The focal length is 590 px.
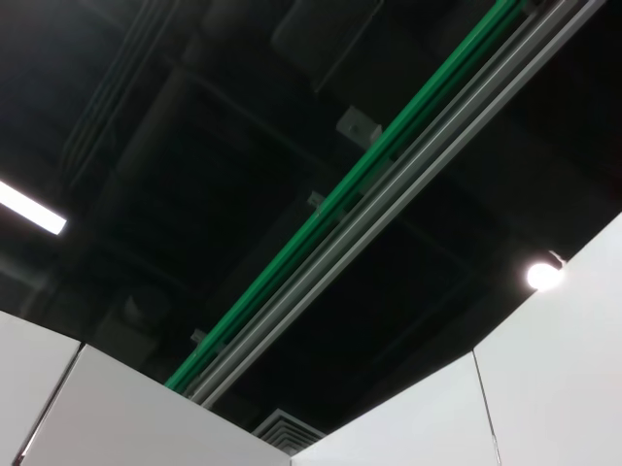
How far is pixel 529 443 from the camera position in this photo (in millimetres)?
683

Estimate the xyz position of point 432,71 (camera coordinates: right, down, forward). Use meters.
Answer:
(0.410, -0.585, 2.103)

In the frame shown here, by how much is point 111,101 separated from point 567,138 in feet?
5.585

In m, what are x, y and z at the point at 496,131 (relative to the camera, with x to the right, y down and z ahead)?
(0.610, -0.356, 2.020)

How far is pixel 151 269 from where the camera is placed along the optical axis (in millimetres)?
2666

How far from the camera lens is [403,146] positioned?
1.988m

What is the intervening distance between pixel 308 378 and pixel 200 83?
1.520m

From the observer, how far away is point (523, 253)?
231.9 centimetres

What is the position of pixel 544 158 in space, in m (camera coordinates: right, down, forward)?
(0.783, -0.266, 2.043)

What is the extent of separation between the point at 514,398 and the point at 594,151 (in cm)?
151.7

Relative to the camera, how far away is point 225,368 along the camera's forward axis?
2513 mm

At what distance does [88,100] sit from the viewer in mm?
2356

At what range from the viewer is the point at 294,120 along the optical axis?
88.78 inches

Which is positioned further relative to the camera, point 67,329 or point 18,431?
point 67,329

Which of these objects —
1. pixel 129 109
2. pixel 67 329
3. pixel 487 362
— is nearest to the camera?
pixel 487 362

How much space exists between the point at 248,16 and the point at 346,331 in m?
1.436

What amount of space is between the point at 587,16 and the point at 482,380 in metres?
1.275

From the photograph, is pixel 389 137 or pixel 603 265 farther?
pixel 389 137

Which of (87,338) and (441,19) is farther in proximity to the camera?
(87,338)

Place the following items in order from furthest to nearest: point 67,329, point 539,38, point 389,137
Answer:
1. point 67,329
2. point 389,137
3. point 539,38

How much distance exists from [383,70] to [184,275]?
127.2 centimetres

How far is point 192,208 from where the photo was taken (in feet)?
8.293

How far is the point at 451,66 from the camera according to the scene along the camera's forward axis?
1.829m
